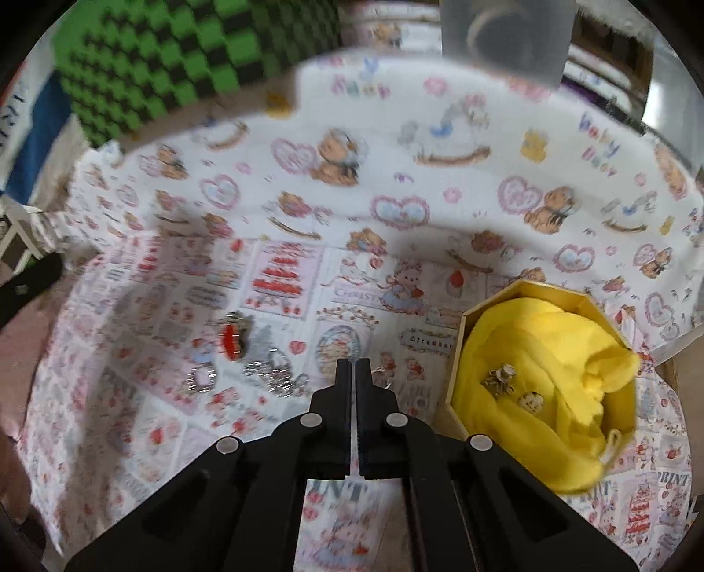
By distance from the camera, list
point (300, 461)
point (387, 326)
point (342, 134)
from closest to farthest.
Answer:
1. point (300, 461)
2. point (342, 134)
3. point (387, 326)

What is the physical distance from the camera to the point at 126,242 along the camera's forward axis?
10.17 inches

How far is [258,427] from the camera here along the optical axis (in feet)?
0.464

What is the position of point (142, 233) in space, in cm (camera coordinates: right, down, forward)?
(-25.0, -7.5, 24.5)

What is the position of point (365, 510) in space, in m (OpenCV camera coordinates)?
(0.007, 0.112, 0.109)

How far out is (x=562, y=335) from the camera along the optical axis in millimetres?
131

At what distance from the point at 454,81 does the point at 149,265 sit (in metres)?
0.307

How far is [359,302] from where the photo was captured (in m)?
0.183

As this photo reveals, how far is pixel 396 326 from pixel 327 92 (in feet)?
0.470

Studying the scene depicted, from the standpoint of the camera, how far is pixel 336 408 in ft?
0.281

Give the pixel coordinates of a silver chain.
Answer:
(273, 374)

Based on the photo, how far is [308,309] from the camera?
184mm

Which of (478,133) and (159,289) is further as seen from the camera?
(159,289)

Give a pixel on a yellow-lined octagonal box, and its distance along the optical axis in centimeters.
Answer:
[546, 387], 12.1 centimeters

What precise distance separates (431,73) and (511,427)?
16.4 cm

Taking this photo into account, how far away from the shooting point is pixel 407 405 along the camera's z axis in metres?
0.144

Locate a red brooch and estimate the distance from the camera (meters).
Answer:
(231, 341), 0.166 meters

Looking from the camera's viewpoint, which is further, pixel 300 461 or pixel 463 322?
pixel 463 322

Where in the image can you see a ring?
[201,379]

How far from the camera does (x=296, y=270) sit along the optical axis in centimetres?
19.6

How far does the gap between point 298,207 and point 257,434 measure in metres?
0.150
